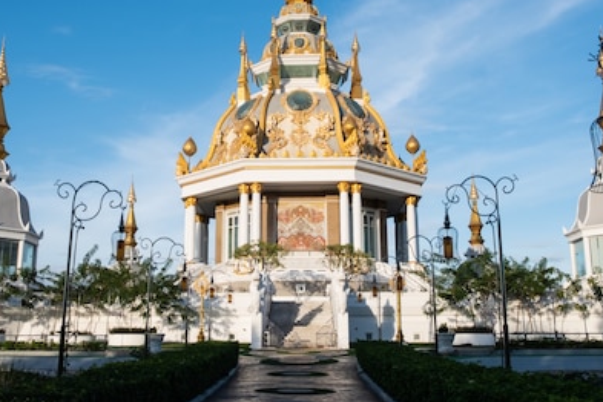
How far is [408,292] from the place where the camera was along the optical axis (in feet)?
151

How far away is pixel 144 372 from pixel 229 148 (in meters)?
42.7

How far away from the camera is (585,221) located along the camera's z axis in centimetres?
5122

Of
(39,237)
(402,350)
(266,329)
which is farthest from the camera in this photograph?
(39,237)

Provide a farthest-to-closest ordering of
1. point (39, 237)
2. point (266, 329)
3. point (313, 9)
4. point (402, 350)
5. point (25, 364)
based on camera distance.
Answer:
point (313, 9)
point (39, 237)
point (266, 329)
point (25, 364)
point (402, 350)

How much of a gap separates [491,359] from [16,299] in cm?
2909

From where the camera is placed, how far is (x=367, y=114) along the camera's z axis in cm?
6065

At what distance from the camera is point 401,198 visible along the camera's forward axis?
194ft

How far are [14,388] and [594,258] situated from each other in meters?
46.1

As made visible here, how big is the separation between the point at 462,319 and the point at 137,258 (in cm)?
2196

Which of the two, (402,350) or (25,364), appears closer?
(402,350)

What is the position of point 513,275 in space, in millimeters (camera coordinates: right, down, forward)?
(11257, 3939, 43032)

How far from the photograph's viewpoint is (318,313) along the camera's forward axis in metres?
42.1

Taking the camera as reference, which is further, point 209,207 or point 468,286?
point 209,207

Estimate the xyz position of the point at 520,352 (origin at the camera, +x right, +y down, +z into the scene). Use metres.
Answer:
(8.00, 5.50, 29.69)

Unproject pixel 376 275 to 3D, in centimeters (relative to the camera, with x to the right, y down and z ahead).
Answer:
(471, 466, 5051)

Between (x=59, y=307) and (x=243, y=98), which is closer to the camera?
(x=59, y=307)

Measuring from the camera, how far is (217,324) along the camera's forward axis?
43.5m

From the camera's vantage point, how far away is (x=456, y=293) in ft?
136

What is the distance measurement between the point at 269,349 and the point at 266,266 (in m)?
9.54

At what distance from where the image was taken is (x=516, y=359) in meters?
27.9

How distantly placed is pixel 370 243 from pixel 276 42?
58.4ft

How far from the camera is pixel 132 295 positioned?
1642 inches
